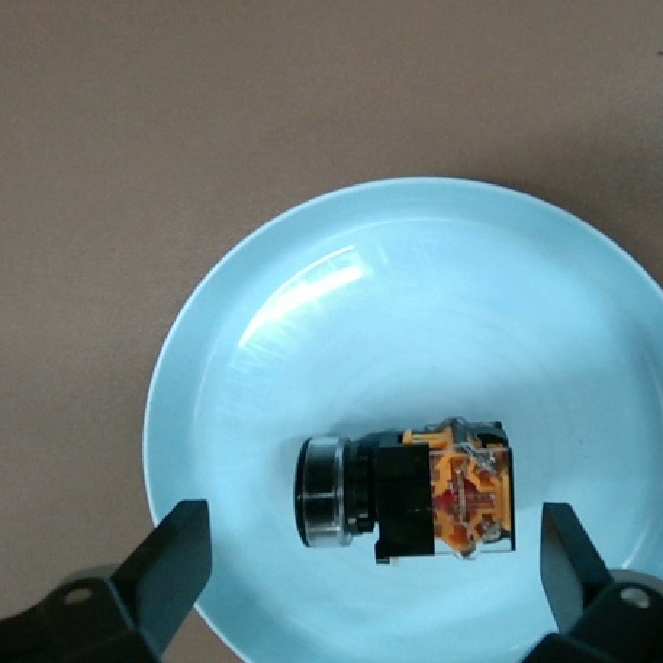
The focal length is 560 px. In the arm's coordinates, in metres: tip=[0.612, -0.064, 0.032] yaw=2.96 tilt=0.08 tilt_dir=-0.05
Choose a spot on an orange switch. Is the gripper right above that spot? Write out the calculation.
Orange switch: pixel (406, 492)
Spot straight below the gripper: (376, 528)
Gap right in the image ≈ 0.009 m
Gap up in the image ≈ 0.011 m
Image right, in the arm's axes = (cos(yaw), sin(yaw)) = (cos(2.96), sin(2.96)) = (-0.984, 0.181)
Image up, in the arm's axes = (-sin(yaw), cos(yaw)) = (-0.181, -0.984)
Move = gap right × image right + gap up × image up = 0.009 × (-0.984, 0.181) + 0.011 × (-0.181, -0.984) = (-0.011, -0.009) m
Goal = tip + move = (0.612, -0.064) + (-0.011, -0.009) = (0.601, -0.073) m
Distance to move = √((-0.011)² + (-0.009)²) = 0.014 m
Lined up (within 0.02 m)? 0.014 < 0.02, so yes
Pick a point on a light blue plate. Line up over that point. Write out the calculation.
Light blue plate: pixel (421, 286)
Spot straight below the gripper: (376, 528)
Gap right in the image ≈ 0.013 m
Gap up in the image ≈ 0.071 m
Image right, in the arm's axes = (cos(yaw), sin(yaw)) = (cos(2.96), sin(2.96)) = (-0.984, 0.181)
Image up, in the arm's axes = (-sin(yaw), cos(yaw)) = (-0.181, -0.984)
Move = gap right × image right + gap up × image up = 0.013 × (-0.984, 0.181) + 0.071 × (-0.181, -0.984) = (-0.026, -0.068) m
Goal = tip + move = (0.612, -0.064) + (-0.026, -0.068) = (0.586, -0.132) m
Distance to move = √((-0.026)² + (-0.068)²) = 0.073 m
Lined up already (within 0.02 m)? 0.073 ≥ 0.02, so no
